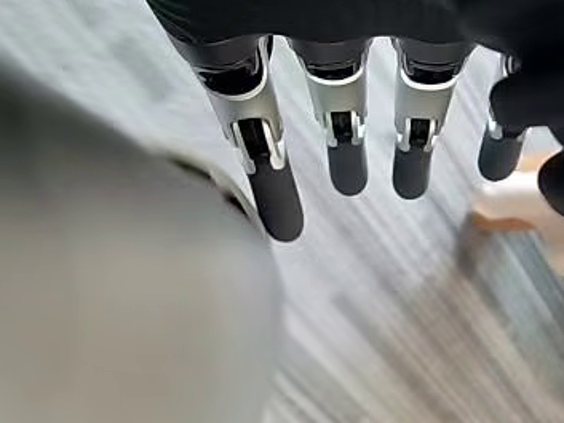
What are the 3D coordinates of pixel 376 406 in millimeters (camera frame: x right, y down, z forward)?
(130, 275, 647)

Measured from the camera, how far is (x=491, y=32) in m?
0.06

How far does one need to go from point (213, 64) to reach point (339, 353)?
0.57m

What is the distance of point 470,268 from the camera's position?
0.70m

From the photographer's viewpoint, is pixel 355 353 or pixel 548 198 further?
pixel 355 353

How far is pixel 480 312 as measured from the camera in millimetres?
700

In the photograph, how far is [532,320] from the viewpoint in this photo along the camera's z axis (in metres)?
0.73

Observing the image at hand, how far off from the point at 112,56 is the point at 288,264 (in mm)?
289

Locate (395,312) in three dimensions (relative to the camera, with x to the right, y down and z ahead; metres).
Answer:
(0.159, 0.142, 0.662)

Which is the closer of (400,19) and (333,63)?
(400,19)

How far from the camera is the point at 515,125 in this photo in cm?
7.2

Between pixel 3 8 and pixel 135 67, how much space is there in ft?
0.40

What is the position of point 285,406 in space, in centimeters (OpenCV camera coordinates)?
(0.2, 25.1, 61.0)

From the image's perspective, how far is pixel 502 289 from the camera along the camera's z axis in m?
0.71

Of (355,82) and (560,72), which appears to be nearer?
(560,72)

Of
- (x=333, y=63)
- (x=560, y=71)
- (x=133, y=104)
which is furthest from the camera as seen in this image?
(x=133, y=104)

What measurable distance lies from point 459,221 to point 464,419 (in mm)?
311

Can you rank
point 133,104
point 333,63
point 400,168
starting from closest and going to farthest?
point 333,63 → point 400,168 → point 133,104

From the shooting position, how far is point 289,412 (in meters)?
0.61

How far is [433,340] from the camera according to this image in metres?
0.68

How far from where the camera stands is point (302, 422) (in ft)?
2.02

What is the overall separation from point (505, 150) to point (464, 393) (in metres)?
0.65

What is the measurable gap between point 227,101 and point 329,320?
530mm
